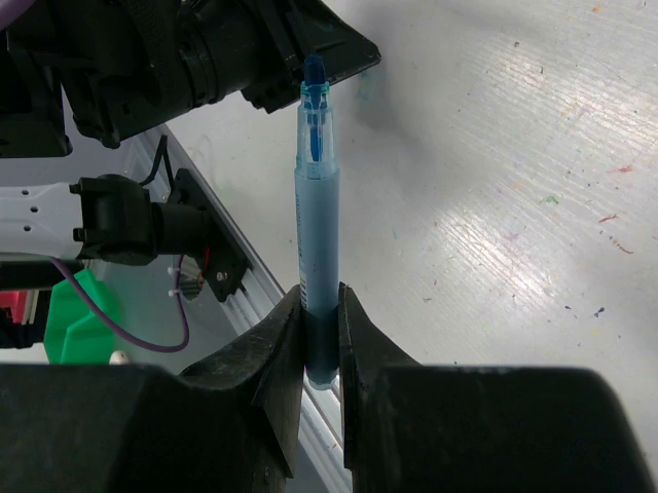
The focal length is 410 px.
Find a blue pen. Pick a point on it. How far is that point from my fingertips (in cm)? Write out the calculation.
Where the fingertips would meet: pixel (322, 294), depth ≈ 14.9 cm
Blue pen: pixel (316, 236), depth ≈ 10.4 cm
Forward = object depth − fingertip depth = 10.4 − 14.9 = -4.5 cm
Right of the fingertips ≈ 0.0 cm
Down from the fingertips ≈ -2.0 cm
Total distance = √(forward² + right² + down²) = √((-4.5)² + 0.0² + (-2.0)²) = 4.9 cm
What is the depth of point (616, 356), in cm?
21.8
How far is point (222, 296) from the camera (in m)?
0.477
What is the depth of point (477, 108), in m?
0.273
